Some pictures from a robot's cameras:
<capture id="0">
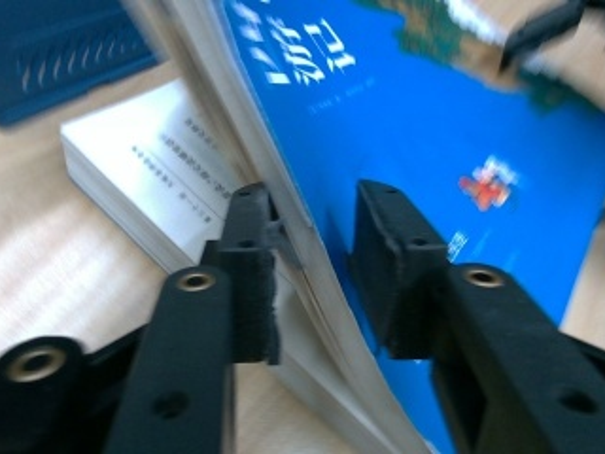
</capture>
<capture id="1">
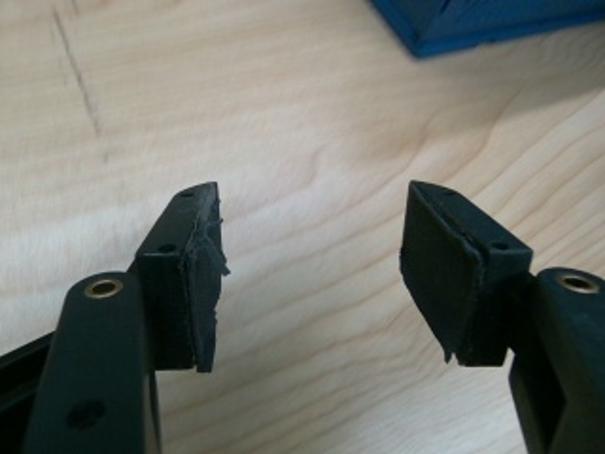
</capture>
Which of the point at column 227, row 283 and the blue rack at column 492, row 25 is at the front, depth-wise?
The point at column 227, row 283.
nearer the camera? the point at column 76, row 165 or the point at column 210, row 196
The point at column 210, row 196.
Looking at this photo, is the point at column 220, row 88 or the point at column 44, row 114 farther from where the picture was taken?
The point at column 220, row 88.
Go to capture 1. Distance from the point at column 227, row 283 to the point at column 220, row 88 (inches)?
3.2 inches.
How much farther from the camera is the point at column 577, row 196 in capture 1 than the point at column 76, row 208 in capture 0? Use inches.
1.1 inches.
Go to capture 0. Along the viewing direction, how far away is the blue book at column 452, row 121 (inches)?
7.6 inches.
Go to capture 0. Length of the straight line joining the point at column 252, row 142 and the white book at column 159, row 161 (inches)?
1.9 inches.
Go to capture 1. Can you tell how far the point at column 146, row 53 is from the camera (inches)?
6.3 inches.
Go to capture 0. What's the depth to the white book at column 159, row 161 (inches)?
5.3 inches.
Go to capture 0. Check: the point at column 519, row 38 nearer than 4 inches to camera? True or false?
False.
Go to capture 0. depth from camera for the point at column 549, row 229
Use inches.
7.1 inches.
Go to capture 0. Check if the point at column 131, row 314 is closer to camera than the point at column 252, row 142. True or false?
False.
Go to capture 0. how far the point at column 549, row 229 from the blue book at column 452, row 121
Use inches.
2.5 inches.
